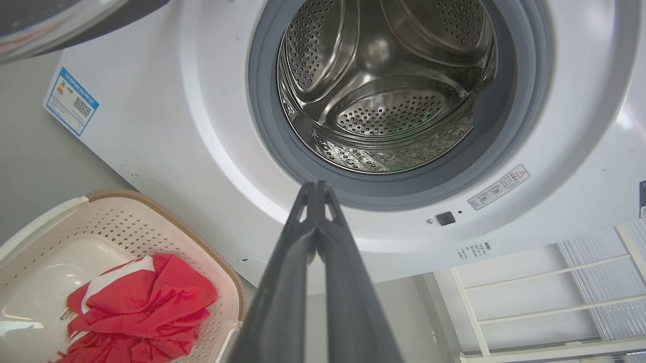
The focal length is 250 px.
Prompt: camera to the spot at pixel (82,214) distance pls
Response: around 32.2 centimeters

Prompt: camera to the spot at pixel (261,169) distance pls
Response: around 40.1 centimeters

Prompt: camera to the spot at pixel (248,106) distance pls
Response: around 34.3 centimeters

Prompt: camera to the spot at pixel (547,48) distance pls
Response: around 24.0 centimeters

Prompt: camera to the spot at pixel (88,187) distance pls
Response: around 43.0 centimeters

